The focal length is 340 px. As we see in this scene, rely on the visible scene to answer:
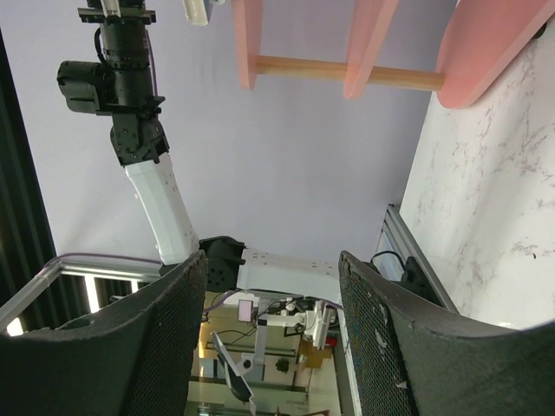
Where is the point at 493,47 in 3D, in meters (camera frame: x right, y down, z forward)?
(0.281, -0.209, 0.433)

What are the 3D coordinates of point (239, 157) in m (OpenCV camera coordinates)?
(-0.088, -0.125, 0.826)

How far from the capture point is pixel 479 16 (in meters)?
0.474

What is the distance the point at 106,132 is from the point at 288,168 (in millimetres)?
448

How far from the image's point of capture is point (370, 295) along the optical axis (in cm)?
9.5

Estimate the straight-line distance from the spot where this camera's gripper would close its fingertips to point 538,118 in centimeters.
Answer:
40.3

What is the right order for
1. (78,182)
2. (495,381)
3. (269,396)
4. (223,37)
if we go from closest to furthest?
(495,381) < (223,37) < (78,182) < (269,396)

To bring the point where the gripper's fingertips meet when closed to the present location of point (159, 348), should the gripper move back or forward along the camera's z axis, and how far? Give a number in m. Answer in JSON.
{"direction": "back", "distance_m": 0.064}

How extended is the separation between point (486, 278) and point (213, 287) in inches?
16.01

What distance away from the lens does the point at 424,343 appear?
2.41 inches

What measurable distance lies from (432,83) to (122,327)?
0.624 meters

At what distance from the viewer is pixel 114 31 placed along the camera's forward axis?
428 millimetres

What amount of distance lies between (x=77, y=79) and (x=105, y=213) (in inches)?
20.74

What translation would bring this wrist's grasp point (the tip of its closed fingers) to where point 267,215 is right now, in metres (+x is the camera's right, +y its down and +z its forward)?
(-0.020, -0.003, 0.750)

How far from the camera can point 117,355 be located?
6.4 centimetres

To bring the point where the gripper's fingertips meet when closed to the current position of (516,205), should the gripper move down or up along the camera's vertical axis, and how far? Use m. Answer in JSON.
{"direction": "up", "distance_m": 0.024}

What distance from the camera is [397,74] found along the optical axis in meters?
0.557

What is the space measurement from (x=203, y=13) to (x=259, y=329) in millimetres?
856

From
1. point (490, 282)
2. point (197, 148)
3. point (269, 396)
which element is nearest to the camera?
point (490, 282)

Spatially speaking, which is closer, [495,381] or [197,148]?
[495,381]

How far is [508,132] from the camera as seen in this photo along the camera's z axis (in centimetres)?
43.3

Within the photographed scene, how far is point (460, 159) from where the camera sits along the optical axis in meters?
0.542

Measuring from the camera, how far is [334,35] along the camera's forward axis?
0.699 meters

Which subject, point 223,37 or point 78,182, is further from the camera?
point 78,182

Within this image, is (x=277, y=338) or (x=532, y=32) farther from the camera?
(x=277, y=338)

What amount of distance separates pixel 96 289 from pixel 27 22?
2708 mm

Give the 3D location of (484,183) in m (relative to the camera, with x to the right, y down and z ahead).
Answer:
(0.295, -0.036, 0.475)
